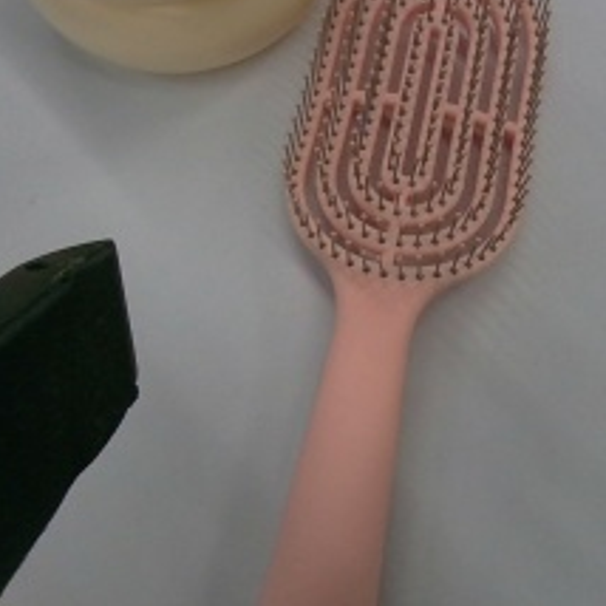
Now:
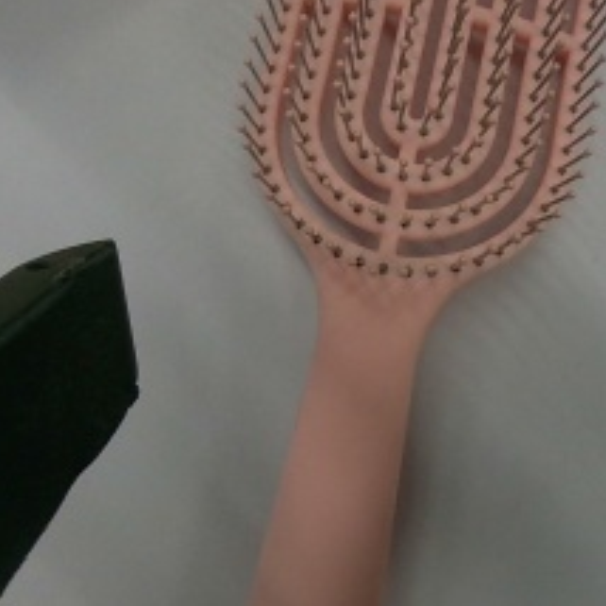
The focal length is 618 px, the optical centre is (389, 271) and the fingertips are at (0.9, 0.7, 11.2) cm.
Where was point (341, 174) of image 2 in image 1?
[352, 211]
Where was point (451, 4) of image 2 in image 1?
[429, 101]
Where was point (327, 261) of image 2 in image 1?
[343, 269]
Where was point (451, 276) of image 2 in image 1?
[434, 280]
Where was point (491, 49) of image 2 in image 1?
[458, 131]
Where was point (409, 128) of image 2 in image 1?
[401, 181]
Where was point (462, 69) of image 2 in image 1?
[438, 145]
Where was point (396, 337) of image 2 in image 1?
[394, 323]
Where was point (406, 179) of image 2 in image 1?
[399, 215]
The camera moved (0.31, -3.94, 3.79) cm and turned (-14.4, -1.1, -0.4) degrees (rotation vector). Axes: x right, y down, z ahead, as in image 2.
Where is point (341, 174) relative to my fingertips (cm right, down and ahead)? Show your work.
Match in image 1: (352, 211)
Lens distortion: small
Without the rotation = (352, 211) rotated by (14.4, 1.1, 0.4) degrees = (363, 47)
Shift in y = 47 - 174 = -127 px
Pixels from centre = 47 - 271 = -224 px
Depth = (focal length · move down - pixels from centre · move ahead) / shift = (618 · (-3.94) - (-224) · 3.79) / (-127) = (-2434.92 - (-848.96)) / (-127) = -1585.96 / (-127) = 12.5 cm
Right of the camera = (x - centre x) · depth / focal length = (341 - 389) · 12.5 / 618 = -1.0 cm
Down from the camera = (y - centre y) · depth / focal length = (174 - 271) · 12.5 / 618 = -2.0 cm
Offset = (right, down, depth) - fingertips = (-1.0, -2.0, 12.5) - (0.9, 0.7, 11.2) = (-1.9, -2.7, 1.3) cm
Between the fingers? no
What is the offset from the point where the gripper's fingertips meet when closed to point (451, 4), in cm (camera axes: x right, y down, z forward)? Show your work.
Match in image 1: (429, 101)
Lens distortion: small
Without the rotation = (429, 101) rotated by (14.4, 1.1, 0.4) degrees = (448, -83)
Shift in y = -83 - 4 = -87 px
Pixels from centre = -83 - 271 = -354 px
Depth = (focal length · move down - pixels from centre · move ahead) / shift = (618 · (-3.94) - (-354) · 3.79) / (-87) = (-2434.92 - (-1341.66)) / (-87) = -1093.26 / (-87) = 12.6 cm
Right of the camera = (x - centre x) · depth / focal length = (451 - 389) · 12.6 / 618 = 1.3 cm
Down from the camera = (y - centre y) · depth / focal length = (4 - 271) · 12.6 / 618 = -5.4 cm
Offset = (right, down, depth) - fingertips = (1.3, -5.4, 12.6) - (0.9, 0.7, 11.2) = (0.4, -6.1, 1.4) cm
Between the fingers? no
